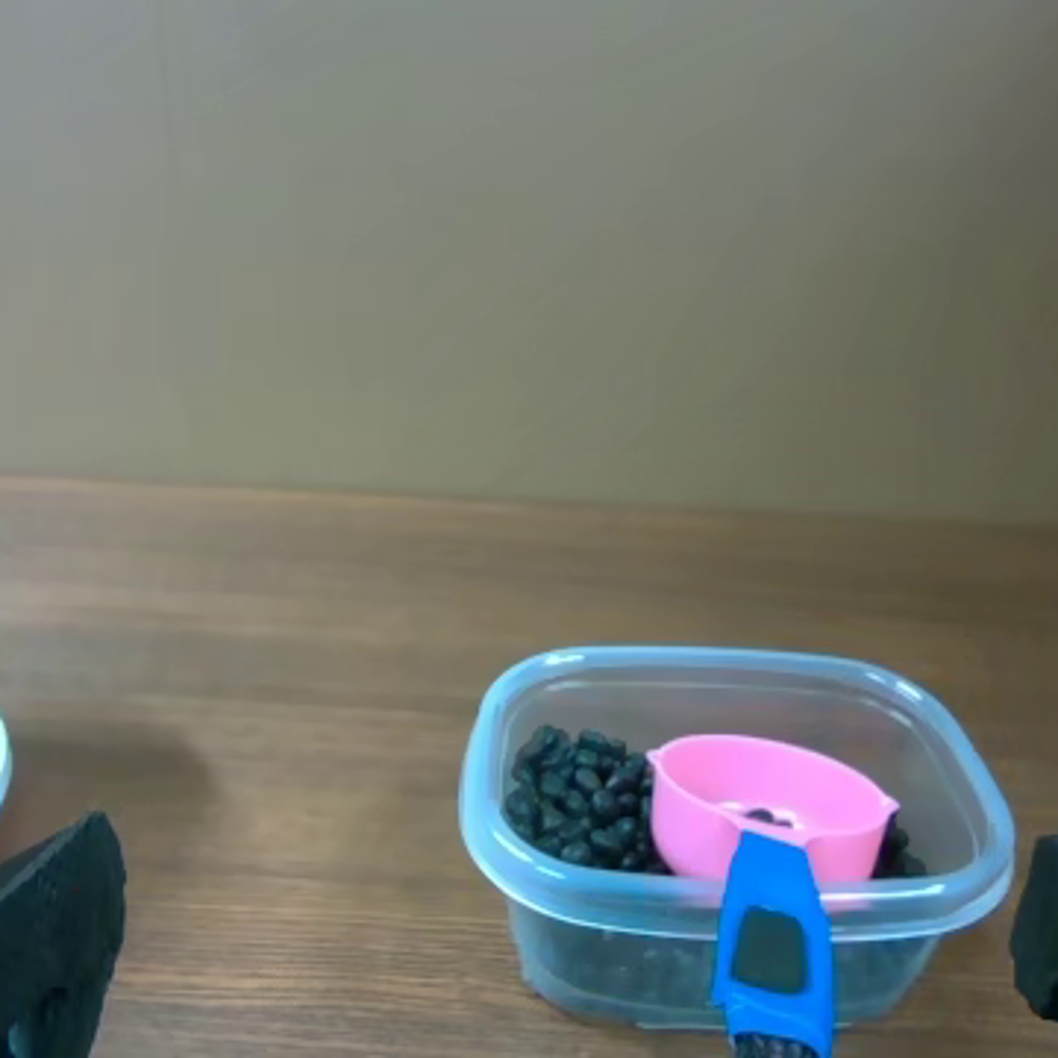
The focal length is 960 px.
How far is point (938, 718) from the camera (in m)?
0.32
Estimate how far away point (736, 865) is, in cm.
24.0
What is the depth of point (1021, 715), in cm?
45.0
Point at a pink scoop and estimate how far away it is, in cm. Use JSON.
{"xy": [724, 774], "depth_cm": 32.1}
